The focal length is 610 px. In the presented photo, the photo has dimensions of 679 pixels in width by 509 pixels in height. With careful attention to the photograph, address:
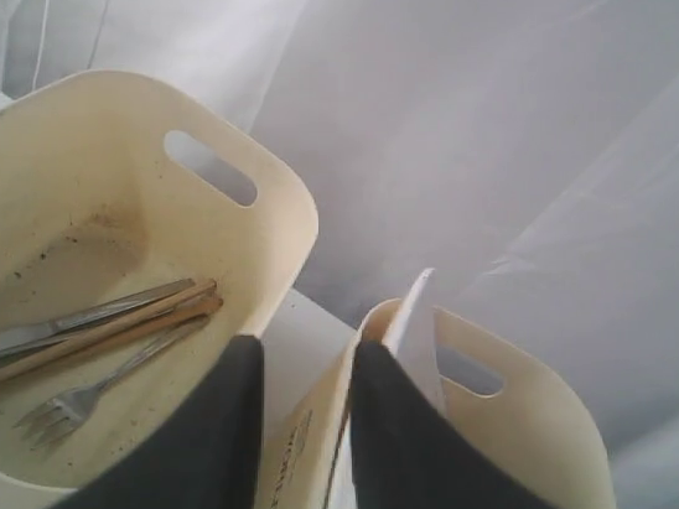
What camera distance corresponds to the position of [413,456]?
0.265ft

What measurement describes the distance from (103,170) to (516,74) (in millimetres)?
304

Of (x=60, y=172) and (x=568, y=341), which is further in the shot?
(x=568, y=341)

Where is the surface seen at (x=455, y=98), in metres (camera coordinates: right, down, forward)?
(0.090, -0.122, 0.473)

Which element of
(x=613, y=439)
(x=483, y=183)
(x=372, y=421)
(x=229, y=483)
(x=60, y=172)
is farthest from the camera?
(x=613, y=439)

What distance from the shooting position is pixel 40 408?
378 mm

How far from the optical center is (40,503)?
0.226m

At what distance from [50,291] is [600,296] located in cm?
44.2

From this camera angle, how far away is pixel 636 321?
1.796ft

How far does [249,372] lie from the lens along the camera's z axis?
0.101m

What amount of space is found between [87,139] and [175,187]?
0.074m

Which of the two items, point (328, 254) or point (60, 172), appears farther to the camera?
point (328, 254)

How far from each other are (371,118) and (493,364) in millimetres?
222

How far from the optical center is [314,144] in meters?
0.537

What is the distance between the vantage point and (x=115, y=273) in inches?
18.17

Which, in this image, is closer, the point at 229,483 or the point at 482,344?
the point at 229,483

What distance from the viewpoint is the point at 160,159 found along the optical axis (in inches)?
16.79

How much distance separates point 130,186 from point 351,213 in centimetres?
20.4

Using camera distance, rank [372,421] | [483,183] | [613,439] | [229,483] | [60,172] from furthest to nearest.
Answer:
[613,439]
[483,183]
[60,172]
[372,421]
[229,483]

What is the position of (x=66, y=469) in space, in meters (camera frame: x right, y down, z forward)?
(-0.160, 0.126, 0.363)

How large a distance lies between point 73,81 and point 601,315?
0.463 m

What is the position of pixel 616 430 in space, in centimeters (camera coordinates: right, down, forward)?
(27.5, 17.4, 63.4)

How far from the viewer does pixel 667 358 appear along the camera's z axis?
0.562m
